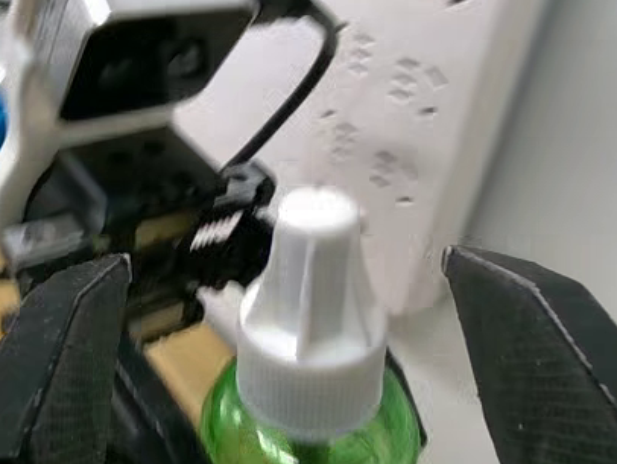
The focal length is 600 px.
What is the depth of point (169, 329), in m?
0.196
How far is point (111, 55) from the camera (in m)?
0.133
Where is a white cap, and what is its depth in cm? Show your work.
Location: (310, 317)
Endpoints: (311, 187), (311, 440)
Size in the image = 440 - 187 = 253 px
Actual size ≈ 4.7 cm
Depth = focal length * actual size / size in the image = 600 * 4.7 / 253 = 11.1 cm
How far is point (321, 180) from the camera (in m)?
0.277
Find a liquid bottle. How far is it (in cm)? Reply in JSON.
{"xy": [310, 437], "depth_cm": 11.0}
